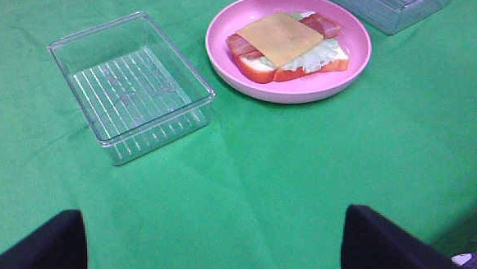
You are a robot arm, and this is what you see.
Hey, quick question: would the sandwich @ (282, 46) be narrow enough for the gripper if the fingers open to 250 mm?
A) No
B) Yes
B) Yes
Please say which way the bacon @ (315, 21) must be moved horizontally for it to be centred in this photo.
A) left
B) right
A) left
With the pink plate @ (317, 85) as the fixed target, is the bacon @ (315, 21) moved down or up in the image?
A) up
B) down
B) down
